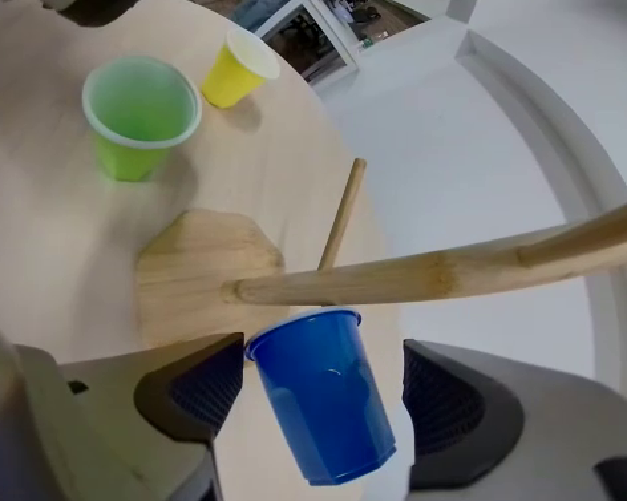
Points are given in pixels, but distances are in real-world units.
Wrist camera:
What distance separates pixel [397, 65] from pixel [385, 73]?
Answer: About 9.5 cm
Is the distance from the camera to pixel [385, 73] smaller than the distance from the camera to pixel [214, 105]? Return a boolean.
Answer: False
What is the distance between the camera and pixel [415, 242]?
Answer: About 67.5 cm
I'm checking: pixel [358, 230] further than 20 cm from the camera? Return a boolean.
Answer: True
What's the distance to pixel [501, 165] from the camera position?
Answer: About 52.2 cm
From the camera's point of view, which is nearer: pixel [328, 359] or pixel [397, 65]?
Answer: Pixel [328, 359]
